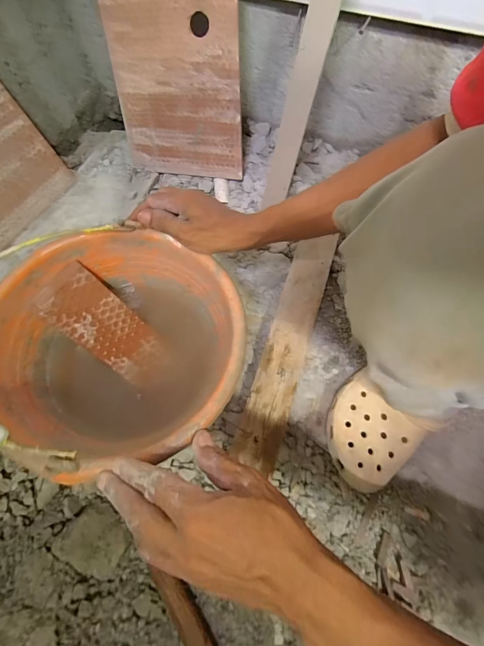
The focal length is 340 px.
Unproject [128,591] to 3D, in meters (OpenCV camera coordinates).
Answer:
(-0.140, 0.314, 0.487)

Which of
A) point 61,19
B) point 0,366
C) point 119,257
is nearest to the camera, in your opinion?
point 0,366

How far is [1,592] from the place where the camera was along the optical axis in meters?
0.47

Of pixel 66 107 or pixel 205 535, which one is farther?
pixel 66 107

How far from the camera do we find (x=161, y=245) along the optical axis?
1.380ft

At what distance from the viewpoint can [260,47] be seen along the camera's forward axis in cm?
54.4

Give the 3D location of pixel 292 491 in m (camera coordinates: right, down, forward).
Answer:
(0.067, 0.216, 0.520)

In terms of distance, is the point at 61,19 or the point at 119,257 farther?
the point at 61,19

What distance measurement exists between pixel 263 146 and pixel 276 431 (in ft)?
1.85

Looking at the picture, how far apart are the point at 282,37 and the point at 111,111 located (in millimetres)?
579

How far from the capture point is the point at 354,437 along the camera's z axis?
47.7 centimetres

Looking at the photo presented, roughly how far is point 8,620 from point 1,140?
69.0 cm

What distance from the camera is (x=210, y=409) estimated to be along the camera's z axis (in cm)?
34.6

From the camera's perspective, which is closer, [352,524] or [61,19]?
[352,524]

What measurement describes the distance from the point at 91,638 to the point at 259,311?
0.45 metres

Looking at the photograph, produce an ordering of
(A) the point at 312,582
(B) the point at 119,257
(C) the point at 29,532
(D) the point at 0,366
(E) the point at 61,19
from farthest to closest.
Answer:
1. (E) the point at 61,19
2. (C) the point at 29,532
3. (B) the point at 119,257
4. (D) the point at 0,366
5. (A) the point at 312,582

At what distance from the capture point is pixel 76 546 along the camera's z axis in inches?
18.75

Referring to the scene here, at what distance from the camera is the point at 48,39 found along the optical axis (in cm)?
62.3

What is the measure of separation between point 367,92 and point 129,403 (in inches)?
25.20

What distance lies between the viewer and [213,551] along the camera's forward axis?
0.26m

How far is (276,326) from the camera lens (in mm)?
526

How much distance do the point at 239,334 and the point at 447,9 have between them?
19.89 inches

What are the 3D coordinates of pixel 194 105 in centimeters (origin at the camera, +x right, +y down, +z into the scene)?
(-8.9, -40.8, 56.2)
